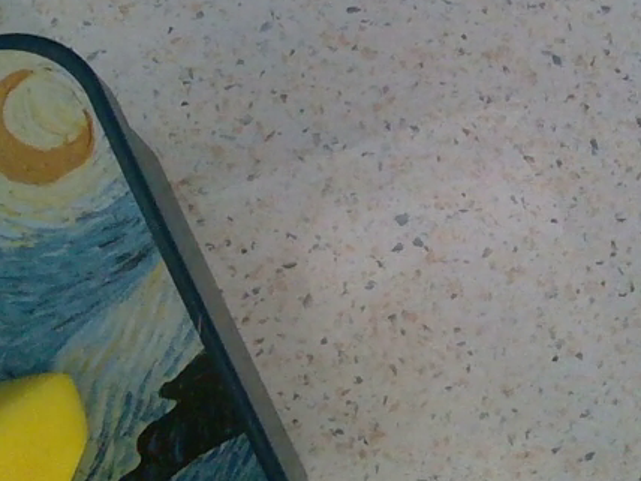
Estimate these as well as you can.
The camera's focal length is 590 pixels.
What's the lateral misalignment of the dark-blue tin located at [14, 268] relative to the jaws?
I'd say 5.7 centimeters to the left.
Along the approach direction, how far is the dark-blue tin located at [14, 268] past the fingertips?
Still 1.0 centimeters.
